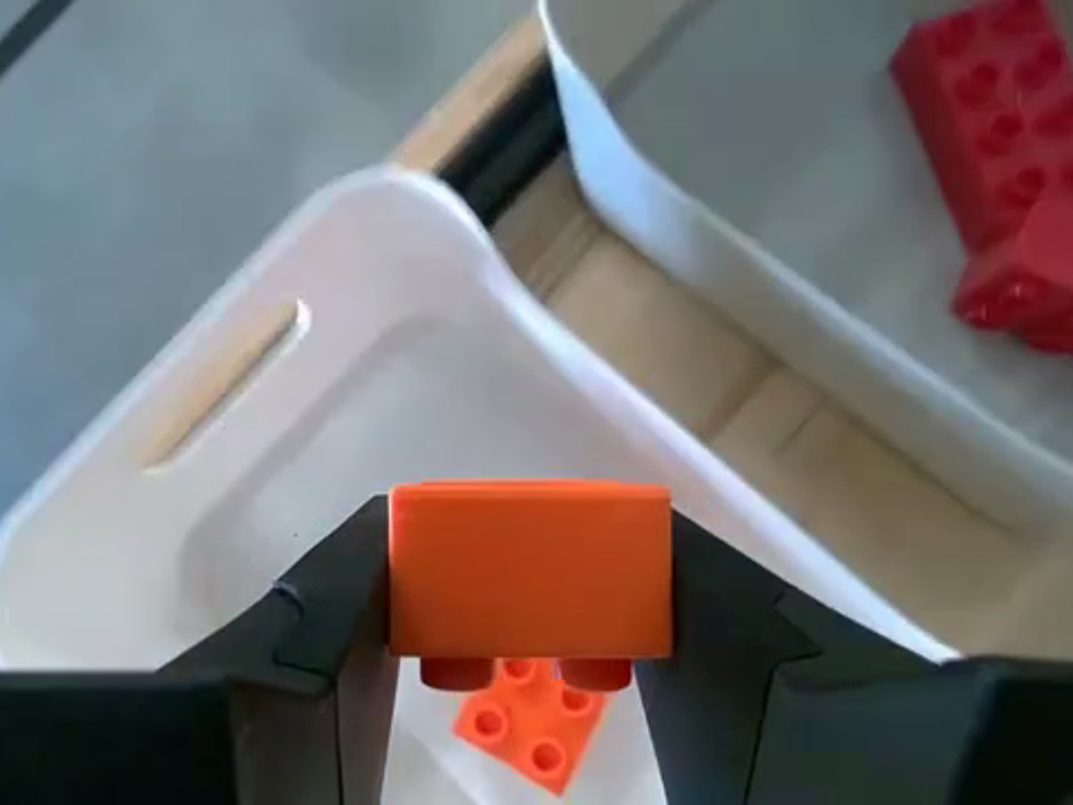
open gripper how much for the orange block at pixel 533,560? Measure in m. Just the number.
0.019
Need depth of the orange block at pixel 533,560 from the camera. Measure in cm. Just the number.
7.9
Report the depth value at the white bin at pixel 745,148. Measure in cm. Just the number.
21.9
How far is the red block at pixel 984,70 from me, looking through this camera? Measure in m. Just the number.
0.194
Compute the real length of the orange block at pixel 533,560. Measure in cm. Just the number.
3.2
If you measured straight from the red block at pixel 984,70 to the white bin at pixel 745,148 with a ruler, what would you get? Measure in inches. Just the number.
2.4
